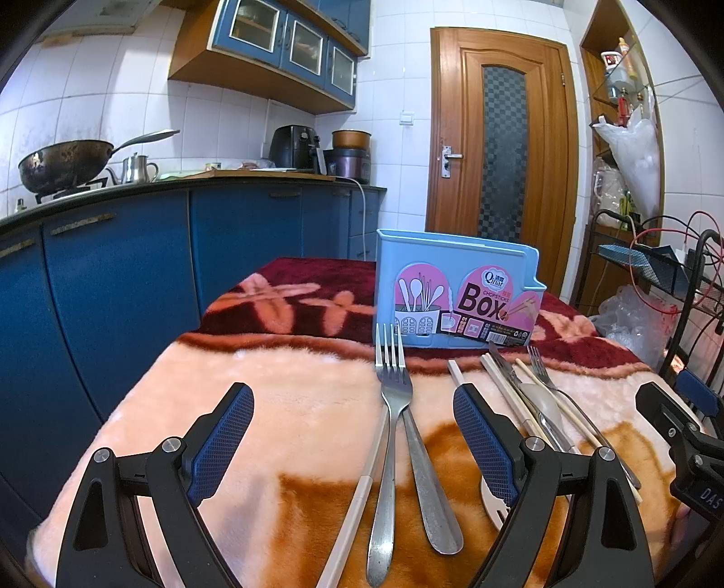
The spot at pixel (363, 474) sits 5.3 in from the camera.
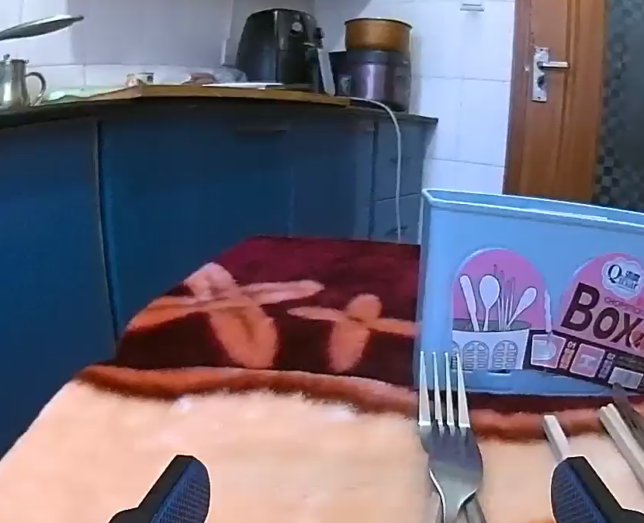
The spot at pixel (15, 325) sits 21.7 in from the camera.
